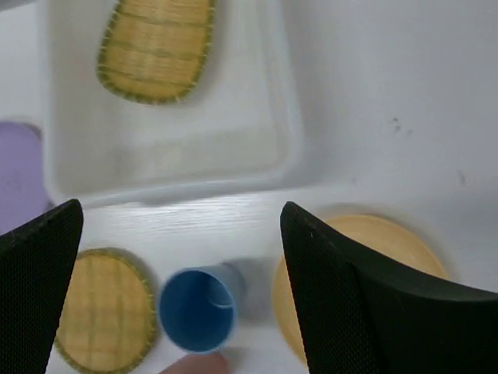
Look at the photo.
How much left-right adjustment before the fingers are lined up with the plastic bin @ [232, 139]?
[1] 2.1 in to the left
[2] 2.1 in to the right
[2]

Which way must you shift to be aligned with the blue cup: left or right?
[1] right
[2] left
[1]

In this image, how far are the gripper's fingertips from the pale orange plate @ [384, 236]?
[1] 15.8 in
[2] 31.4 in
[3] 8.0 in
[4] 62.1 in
[1]

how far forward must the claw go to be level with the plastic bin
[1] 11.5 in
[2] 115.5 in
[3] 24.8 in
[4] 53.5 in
[1]

